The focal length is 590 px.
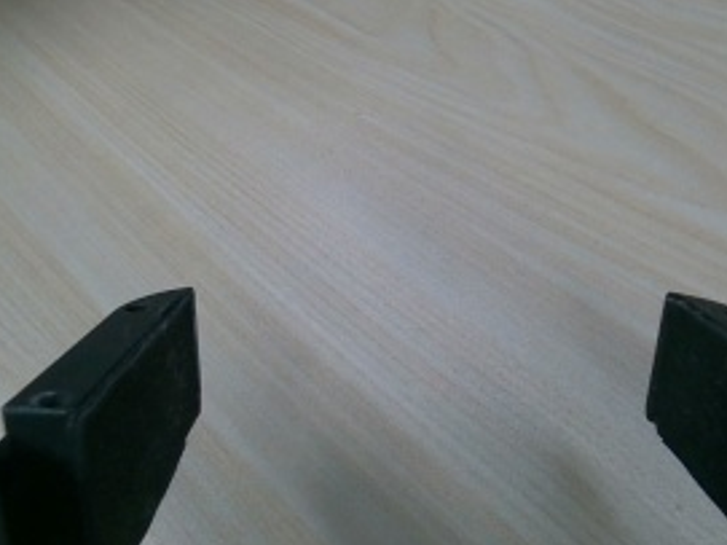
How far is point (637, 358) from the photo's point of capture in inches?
5.17

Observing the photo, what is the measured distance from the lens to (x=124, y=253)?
6.24 inches

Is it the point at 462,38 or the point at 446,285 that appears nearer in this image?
the point at 446,285

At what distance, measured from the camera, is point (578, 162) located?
0.16 m

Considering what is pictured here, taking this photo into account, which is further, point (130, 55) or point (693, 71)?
point (130, 55)

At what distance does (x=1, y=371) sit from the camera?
142 millimetres

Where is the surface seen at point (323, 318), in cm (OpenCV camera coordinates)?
(-1.0, 1.1, 14.4)

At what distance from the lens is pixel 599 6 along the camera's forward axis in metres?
0.20

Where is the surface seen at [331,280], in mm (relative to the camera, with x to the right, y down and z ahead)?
(-8, 2, 149)

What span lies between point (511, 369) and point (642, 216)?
5.7 cm

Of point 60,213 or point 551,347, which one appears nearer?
point 551,347

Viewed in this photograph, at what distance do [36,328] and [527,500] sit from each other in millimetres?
125

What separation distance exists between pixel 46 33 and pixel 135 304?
177mm

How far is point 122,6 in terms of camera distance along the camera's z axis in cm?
22.0

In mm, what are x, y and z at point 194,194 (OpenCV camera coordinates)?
(-48, -22, 168)

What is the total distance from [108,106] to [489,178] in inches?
4.92

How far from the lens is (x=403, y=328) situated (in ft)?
0.46

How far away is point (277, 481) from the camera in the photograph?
124mm

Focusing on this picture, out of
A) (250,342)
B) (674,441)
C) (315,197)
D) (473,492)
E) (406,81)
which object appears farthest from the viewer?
(406,81)

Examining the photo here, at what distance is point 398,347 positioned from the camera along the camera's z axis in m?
0.14

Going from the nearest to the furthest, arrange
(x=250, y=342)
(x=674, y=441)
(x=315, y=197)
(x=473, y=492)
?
(x=674, y=441), (x=473, y=492), (x=250, y=342), (x=315, y=197)

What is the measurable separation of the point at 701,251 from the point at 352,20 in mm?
135

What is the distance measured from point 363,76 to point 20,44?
0.13m
